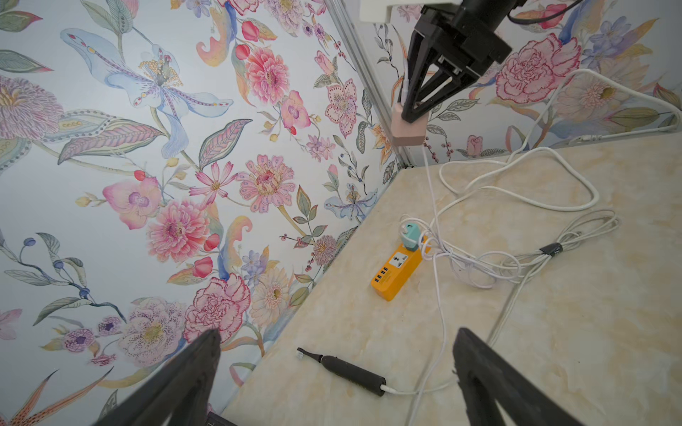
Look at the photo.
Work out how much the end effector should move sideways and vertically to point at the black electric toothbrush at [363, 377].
I'd say 42 mm to the right and 320 mm down.

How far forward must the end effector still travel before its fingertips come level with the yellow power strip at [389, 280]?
Close to 320 mm.

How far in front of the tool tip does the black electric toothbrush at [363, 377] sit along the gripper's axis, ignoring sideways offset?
The black electric toothbrush at [363, 377] is 168 mm ahead.

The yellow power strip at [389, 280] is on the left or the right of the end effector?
Easy: right.

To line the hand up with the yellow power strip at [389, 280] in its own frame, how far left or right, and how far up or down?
To center the yellow power strip at [389, 280] on the tool axis, the gripper moves 108 mm to the right and 264 mm down.

